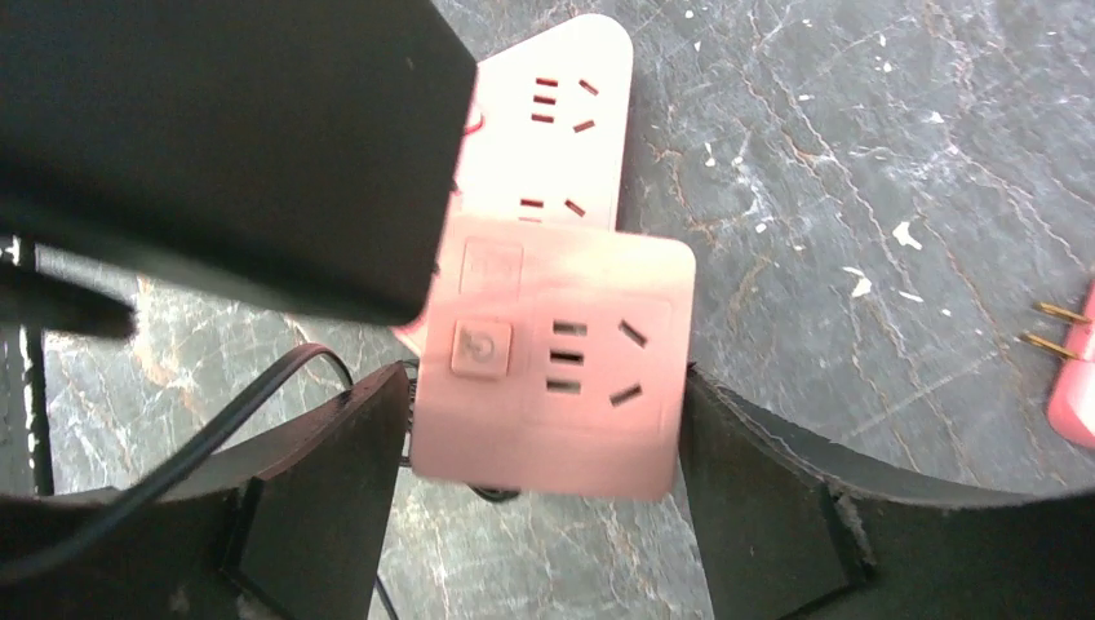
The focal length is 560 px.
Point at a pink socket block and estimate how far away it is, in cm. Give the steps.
Position in the image: (549, 399)
Edges: (539, 490), (568, 227)
Apparent span = sqrt((568 - 539)**2 + (490 - 227)**2) = 265 px
Actual span ~ 5.8 cm
Depth = focal length * actual span / apparent span = 560 * 5.8 / 265 = 12.3 cm
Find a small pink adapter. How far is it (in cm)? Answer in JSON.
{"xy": [1069, 410], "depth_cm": 18.3}
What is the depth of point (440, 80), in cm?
6.1
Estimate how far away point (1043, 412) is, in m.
0.194
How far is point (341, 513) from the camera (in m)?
0.100
